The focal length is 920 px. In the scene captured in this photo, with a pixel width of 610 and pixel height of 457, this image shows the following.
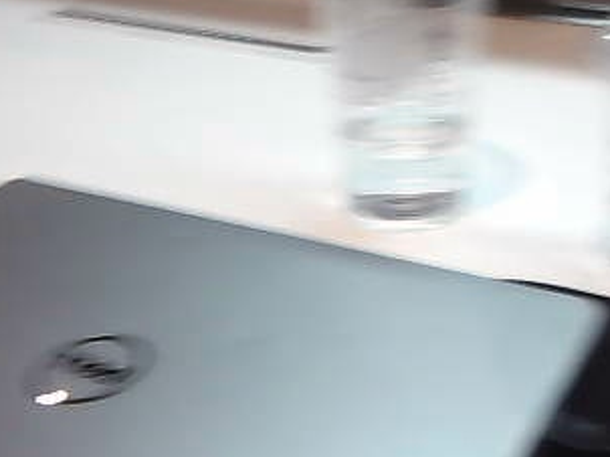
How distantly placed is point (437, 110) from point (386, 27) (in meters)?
0.048

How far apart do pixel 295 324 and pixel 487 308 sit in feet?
0.246

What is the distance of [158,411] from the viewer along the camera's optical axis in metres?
0.319

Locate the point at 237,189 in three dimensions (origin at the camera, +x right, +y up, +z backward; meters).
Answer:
(-0.038, 0.022, -0.517)

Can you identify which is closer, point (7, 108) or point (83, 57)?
point (7, 108)

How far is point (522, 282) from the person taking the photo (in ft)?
1.335

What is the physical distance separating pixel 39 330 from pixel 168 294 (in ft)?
0.168

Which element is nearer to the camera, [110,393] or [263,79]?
[110,393]

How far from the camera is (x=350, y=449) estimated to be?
294 mm

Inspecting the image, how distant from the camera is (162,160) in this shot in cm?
55.7

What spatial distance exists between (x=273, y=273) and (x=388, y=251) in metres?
0.079

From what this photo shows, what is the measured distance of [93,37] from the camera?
0.780m

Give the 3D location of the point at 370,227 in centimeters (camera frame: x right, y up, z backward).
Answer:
(3.3, 0.1, -46.6)

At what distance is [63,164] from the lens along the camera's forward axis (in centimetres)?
56.1

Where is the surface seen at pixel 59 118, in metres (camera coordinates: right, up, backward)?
(-0.163, 0.073, -0.628)

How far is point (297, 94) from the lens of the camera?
0.636 m

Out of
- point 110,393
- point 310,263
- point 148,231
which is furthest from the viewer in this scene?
point 148,231

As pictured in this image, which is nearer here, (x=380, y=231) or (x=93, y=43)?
(x=380, y=231)

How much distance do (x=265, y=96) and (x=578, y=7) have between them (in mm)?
279

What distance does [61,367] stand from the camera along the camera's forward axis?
346 mm

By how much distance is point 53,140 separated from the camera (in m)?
0.594

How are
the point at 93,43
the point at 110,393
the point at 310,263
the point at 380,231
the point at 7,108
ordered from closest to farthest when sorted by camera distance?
the point at 110,393
the point at 310,263
the point at 380,231
the point at 7,108
the point at 93,43

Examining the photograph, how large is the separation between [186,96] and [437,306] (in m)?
0.341
